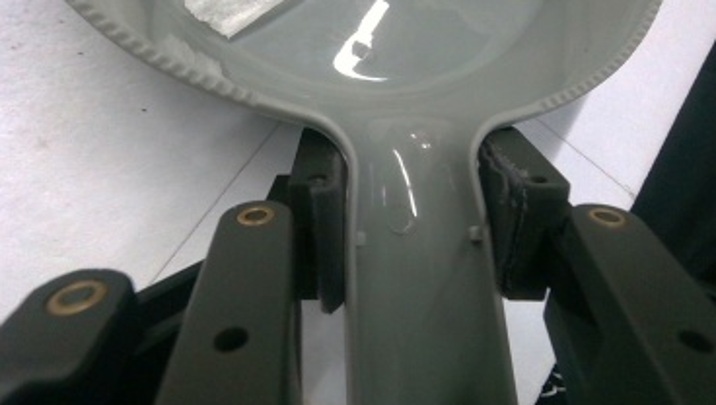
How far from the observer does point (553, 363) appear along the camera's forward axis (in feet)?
0.41

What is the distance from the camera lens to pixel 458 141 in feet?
0.32

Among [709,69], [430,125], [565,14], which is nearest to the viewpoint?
[430,125]

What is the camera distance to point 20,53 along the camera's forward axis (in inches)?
4.39

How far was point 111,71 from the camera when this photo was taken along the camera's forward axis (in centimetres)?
11.5

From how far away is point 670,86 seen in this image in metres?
0.15

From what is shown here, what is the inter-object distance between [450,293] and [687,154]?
0.407 feet

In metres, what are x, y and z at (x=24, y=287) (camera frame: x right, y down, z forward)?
(-0.079, 0.020, 0.104)

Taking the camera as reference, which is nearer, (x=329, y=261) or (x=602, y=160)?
(x=329, y=261)

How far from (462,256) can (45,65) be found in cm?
11.5

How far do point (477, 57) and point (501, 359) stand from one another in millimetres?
83

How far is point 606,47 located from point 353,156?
7.1 centimetres

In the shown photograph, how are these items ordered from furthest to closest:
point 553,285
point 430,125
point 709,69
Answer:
point 709,69
point 430,125
point 553,285

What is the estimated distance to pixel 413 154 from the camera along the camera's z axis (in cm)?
9.5

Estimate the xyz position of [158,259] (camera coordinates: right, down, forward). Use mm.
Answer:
(-50, 14, 110)

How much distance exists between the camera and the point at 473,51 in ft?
0.40

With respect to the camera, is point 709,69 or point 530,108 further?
point 709,69

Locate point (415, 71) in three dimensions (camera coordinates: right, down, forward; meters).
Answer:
(0.016, -0.037, 0.118)

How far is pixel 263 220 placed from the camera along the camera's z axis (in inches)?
2.97

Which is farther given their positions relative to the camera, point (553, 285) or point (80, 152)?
point (80, 152)

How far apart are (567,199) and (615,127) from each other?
8.5 centimetres

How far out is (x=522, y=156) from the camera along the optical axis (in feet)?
0.28

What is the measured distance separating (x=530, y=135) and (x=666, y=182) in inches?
2.30
